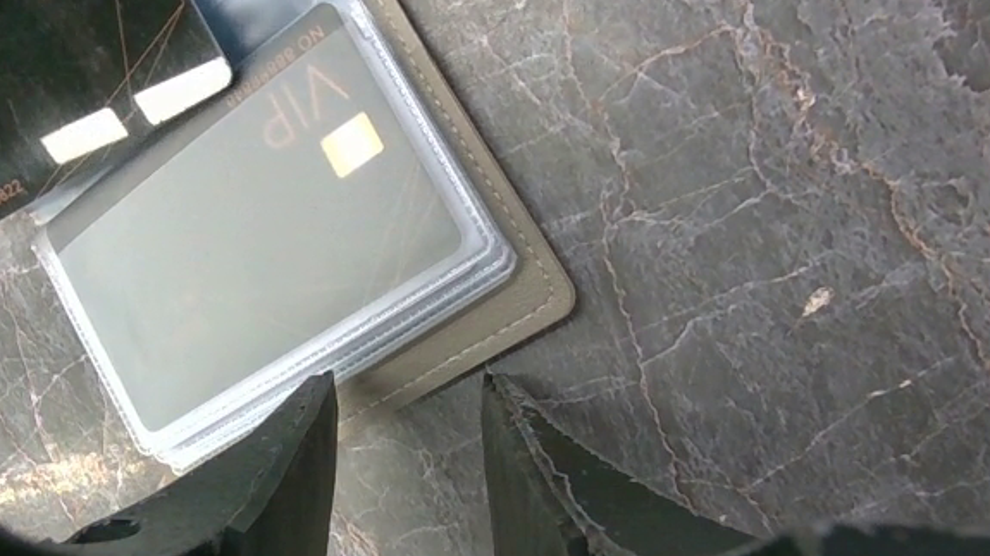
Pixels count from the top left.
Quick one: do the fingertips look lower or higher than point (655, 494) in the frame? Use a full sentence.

The fingertips are higher in the frame.

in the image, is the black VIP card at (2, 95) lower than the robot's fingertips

No.

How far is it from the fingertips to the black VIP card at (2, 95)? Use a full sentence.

The separation between the fingertips and the black VIP card at (2, 95) measures 4.0 in.

